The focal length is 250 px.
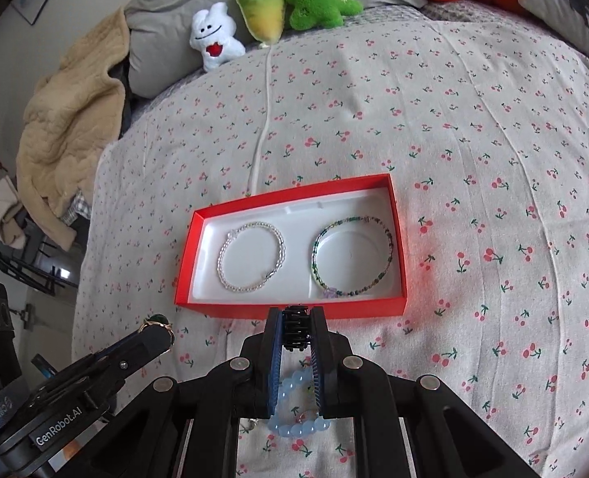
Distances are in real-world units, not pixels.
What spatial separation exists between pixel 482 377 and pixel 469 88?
1.081 feet

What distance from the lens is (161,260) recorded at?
0.983 ft

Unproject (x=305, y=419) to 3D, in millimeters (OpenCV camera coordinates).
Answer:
(8, 147, 167)

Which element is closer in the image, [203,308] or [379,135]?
[203,308]

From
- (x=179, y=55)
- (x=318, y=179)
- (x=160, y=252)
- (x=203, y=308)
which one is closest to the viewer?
(x=203, y=308)

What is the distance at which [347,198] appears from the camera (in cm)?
19.2

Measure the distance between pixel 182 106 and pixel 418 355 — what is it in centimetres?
53.8

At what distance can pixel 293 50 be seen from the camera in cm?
34.1

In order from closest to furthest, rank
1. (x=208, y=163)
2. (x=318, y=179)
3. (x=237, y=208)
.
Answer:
1. (x=237, y=208)
2. (x=318, y=179)
3. (x=208, y=163)

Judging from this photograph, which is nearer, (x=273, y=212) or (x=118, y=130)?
(x=273, y=212)

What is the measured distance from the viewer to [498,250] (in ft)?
0.515

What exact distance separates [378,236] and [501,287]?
4.37 inches

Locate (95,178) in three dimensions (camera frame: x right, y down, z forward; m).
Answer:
(-0.618, -0.198, 0.589)

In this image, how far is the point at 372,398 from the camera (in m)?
0.059

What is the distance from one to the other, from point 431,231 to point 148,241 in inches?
14.31

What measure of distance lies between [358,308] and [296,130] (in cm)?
23.0

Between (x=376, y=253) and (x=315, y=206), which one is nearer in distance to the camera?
(x=376, y=253)

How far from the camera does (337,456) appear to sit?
0.139 m

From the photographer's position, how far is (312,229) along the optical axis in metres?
0.201

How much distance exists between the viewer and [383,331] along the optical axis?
0.571ft

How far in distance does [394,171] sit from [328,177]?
0.221 feet

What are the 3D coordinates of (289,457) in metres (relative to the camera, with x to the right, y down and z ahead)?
(-0.005, 0.178, 0.149)

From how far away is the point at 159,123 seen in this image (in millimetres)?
443
